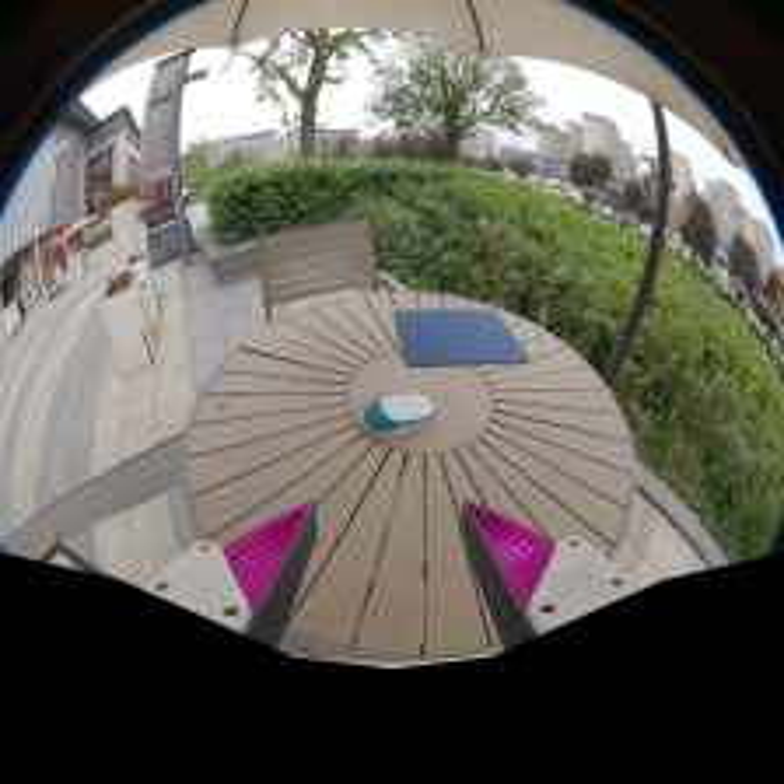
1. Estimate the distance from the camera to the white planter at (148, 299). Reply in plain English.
From the lens, the white planter at (148, 299) is about 203.1 cm away.
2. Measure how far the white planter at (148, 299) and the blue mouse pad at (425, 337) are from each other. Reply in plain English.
The actual distance between the white planter at (148, 299) and the blue mouse pad at (425, 337) is close to 280.9 cm.
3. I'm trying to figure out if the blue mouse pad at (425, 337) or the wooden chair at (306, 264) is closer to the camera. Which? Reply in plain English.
Between the wooden chair at (306, 264) and the blue mouse pad at (425, 337), the nearer to the camera turns out to be the blue mouse pad.
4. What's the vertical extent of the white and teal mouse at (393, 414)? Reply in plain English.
The white and teal mouse at (393, 414) stands 2.8 cm high.
